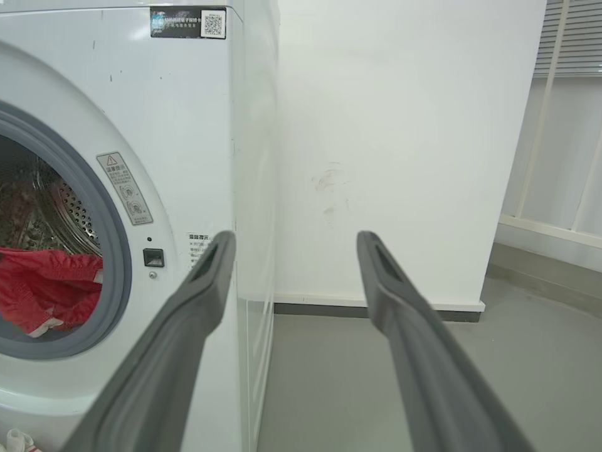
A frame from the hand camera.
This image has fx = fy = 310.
Camera distance of point (577, 386)?
A: 39.4cm B: 19.7cm C: 78.6cm
C
From where this photo was taken, how far away is point (387, 63)?
A: 125.9cm B: 79.9cm C: 50.7cm D: 198.3cm
B
Is point (242, 93) more in the foreground than point (209, 27)?
A: Yes B: No
B
Tell which is farther away: point (217, 139) or point (18, 419).
A: point (217, 139) B: point (18, 419)
B
For this image, determine the depth of point (493, 360).
A: 52.2cm B: 146.8cm C: 87.5cm D: 246.2cm
C
